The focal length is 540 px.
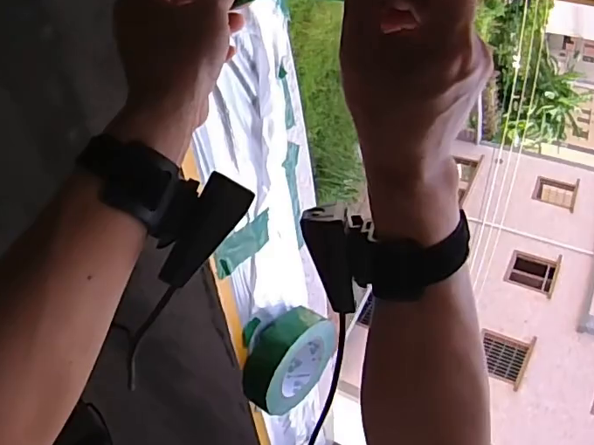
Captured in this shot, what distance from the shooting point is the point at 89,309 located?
256 mm

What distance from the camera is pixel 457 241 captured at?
312 mm

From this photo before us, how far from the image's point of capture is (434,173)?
0.973 ft

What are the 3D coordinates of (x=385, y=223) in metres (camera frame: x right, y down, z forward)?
(0.051, 0.001, 0.310)

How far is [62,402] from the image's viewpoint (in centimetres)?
25.4

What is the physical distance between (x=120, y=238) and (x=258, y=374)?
1.168 ft

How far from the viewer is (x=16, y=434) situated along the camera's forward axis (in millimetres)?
225

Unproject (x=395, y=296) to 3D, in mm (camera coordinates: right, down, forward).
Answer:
(61, 44, 319)

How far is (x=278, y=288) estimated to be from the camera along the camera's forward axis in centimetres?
59.0

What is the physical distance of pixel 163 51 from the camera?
0.288 m

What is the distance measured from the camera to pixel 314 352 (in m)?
0.649

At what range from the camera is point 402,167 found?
29.0 cm

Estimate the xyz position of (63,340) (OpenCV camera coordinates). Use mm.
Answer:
(-113, 60, 244)
